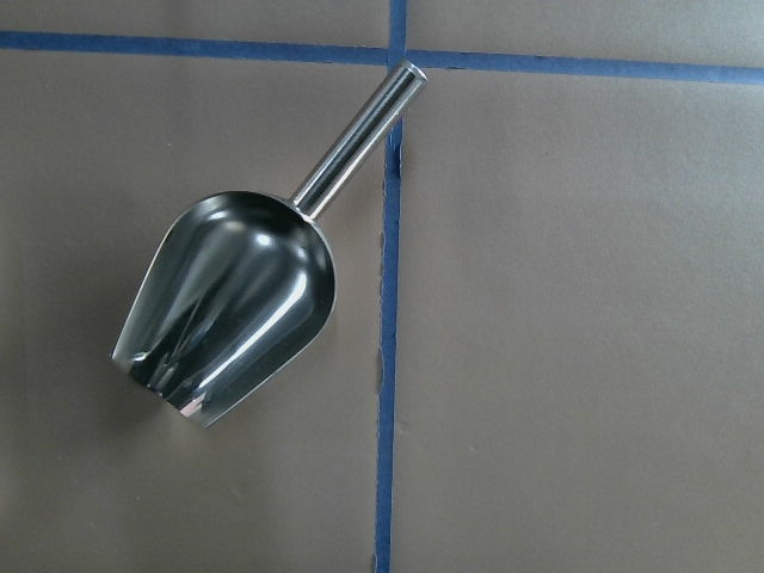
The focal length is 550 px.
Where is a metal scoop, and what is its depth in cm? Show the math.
Position in the image: (234, 297)
Opposite edges: (160, 396), (404, 61)
Size in the image = √((404 − 160)² + (396 − 61)²) = 414 px
True size ≈ 23.3 cm
Depth = focal length × true size / size in the image = 550 × 23.3 / 414 = 31.0 cm
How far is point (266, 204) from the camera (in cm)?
29.3
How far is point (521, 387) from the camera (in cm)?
35.7
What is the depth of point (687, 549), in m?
0.376
